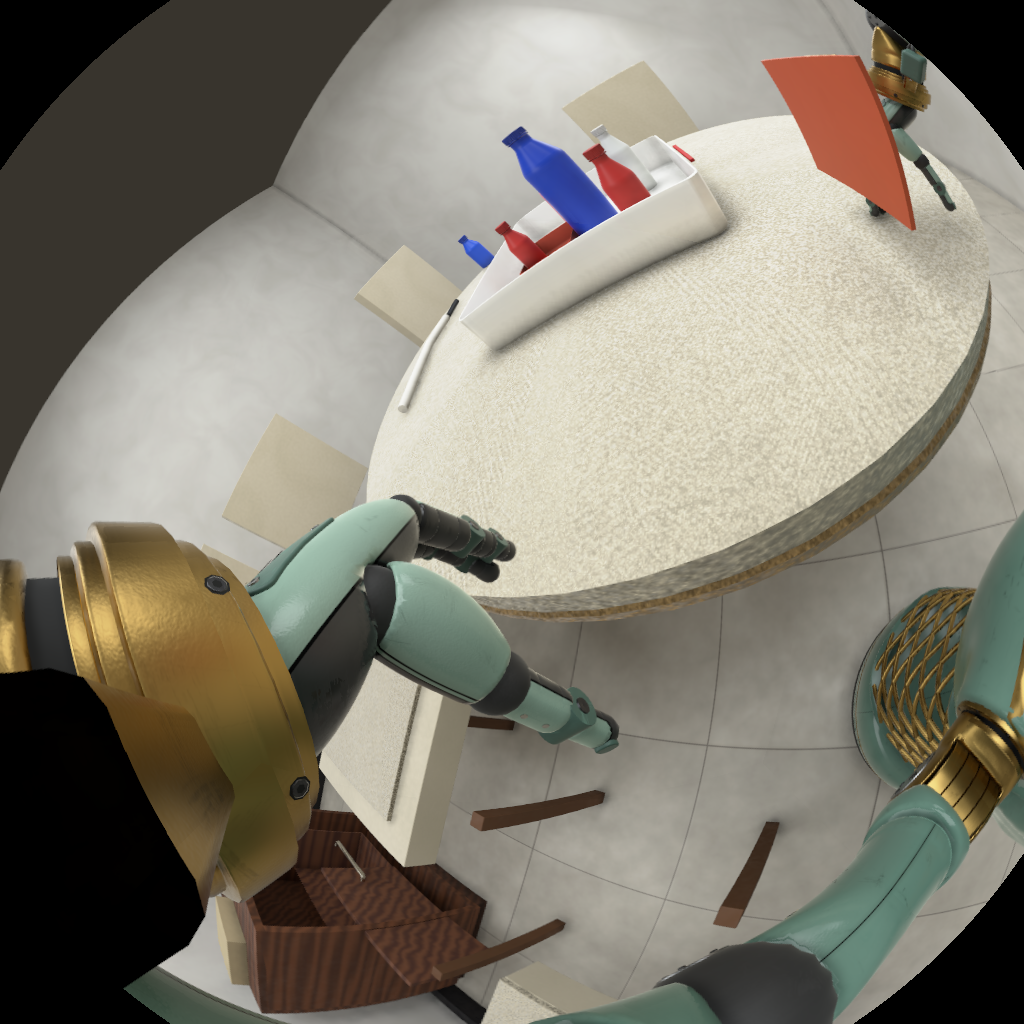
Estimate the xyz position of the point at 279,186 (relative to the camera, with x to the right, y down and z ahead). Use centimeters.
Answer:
(-217.5, -304.5, 200.8)

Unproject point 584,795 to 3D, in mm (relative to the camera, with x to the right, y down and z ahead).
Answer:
(187, 732, 750)

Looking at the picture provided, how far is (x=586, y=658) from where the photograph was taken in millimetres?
1059

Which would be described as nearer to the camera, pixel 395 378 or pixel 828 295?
pixel 828 295

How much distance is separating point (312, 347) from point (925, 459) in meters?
3.05

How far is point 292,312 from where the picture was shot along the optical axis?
219.7 centimetres

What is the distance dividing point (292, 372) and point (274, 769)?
2.83 meters

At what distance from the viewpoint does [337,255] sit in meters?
2.50

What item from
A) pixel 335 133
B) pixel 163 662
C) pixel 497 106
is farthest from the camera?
pixel 335 133

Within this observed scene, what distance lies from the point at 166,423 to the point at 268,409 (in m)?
0.73

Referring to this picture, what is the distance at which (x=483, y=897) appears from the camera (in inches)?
30.66

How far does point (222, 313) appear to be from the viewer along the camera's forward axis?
1789mm

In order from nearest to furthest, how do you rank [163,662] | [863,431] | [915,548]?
[163,662] → [863,431] → [915,548]

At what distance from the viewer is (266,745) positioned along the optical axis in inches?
1.26

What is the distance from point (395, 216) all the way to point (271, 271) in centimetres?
116.9

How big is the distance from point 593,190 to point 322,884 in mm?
2213

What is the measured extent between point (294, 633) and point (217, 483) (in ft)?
8.04

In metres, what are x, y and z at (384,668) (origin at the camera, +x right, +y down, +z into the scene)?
(-0.310, 0.380, 0.811)

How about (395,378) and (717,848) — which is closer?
(717,848)

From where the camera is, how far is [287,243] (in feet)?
7.05

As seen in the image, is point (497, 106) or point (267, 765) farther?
point (497, 106)

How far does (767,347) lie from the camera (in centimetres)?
23.4

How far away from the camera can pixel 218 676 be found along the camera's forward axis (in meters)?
0.03
